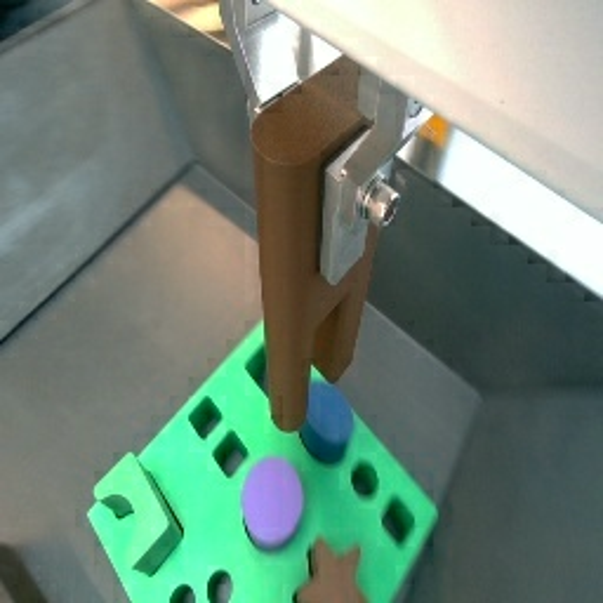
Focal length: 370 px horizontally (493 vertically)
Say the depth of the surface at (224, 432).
About 36.5 cm from the camera.
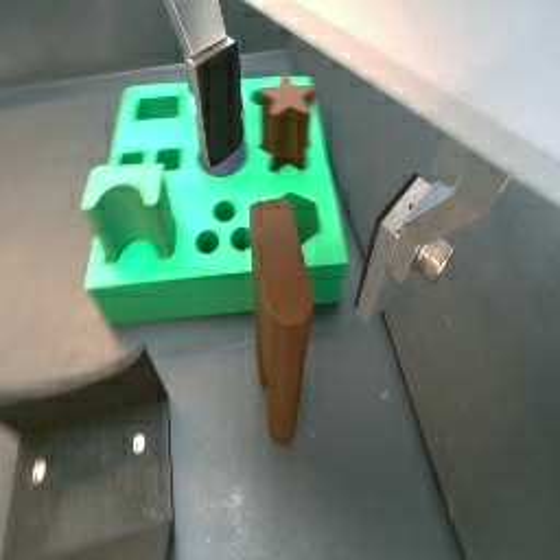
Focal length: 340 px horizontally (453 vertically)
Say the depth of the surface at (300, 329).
About 16.5 cm from the camera.
